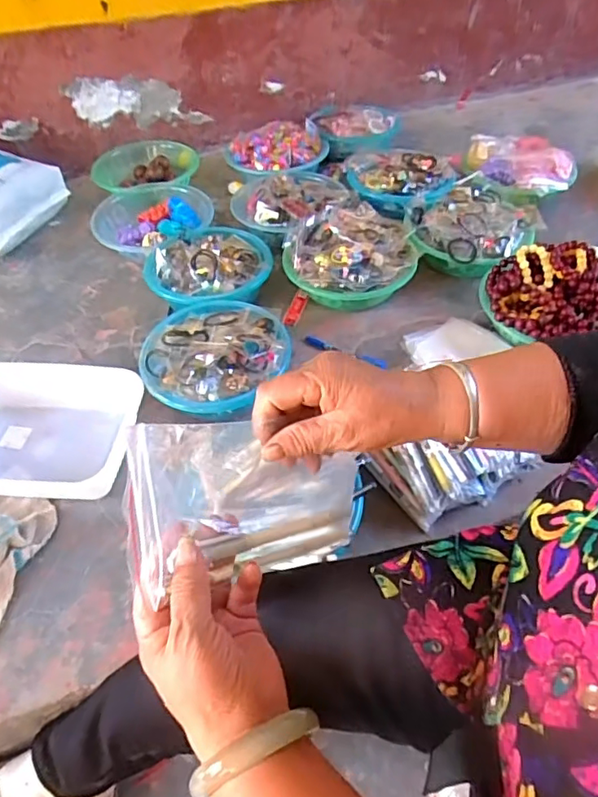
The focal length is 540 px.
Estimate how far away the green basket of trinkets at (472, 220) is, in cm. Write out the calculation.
Edge pixels: (432, 264), (531, 207)
True size ≈ 22.4 cm
Size in pixels = √((531 − 432)² + (264 − 207)²) = 114 px
Distance from the camera = focal length × true size / size in pixels = 540 × 22.4 / 114 = 106.1 cm
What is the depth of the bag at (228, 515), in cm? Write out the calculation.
Edge pixels: (126, 518), (351, 518)
True size ≈ 15.4 cm
Size in pixels = 351 − 126 = 225 px
Distance from the camera = focal length × true size / size in pixels = 540 × 15.4 / 225 = 37.0 cm
